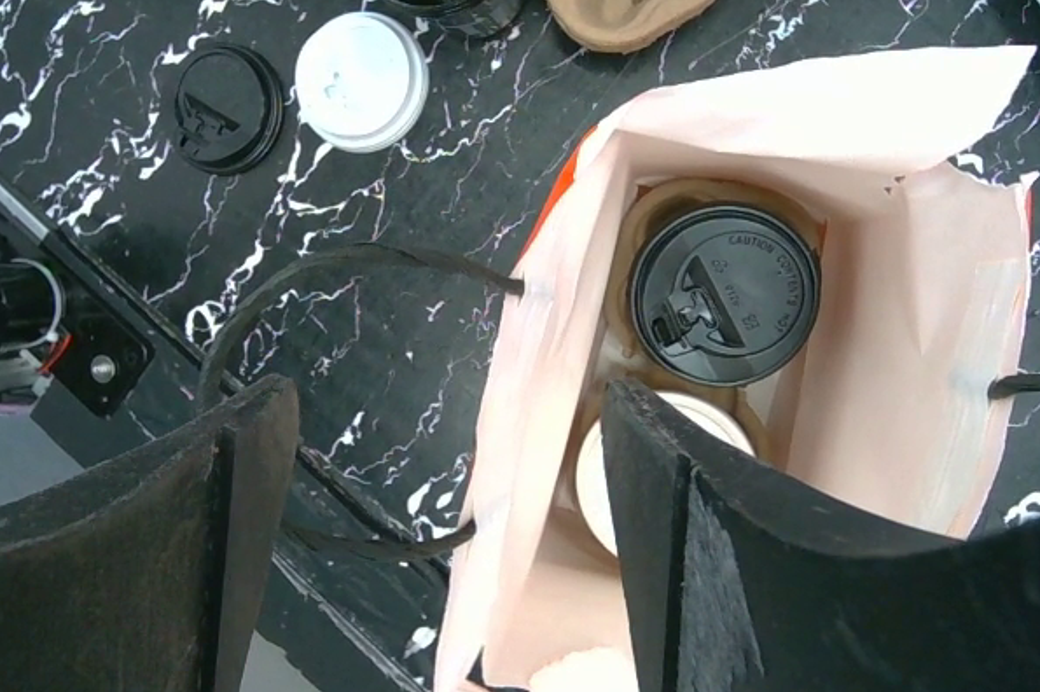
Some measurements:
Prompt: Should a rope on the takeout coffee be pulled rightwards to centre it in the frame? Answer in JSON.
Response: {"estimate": "no"}

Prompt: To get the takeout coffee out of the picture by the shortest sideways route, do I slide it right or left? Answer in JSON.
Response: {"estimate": "right"}

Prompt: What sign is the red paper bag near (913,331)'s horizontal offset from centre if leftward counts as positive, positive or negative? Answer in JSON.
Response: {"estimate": "negative"}

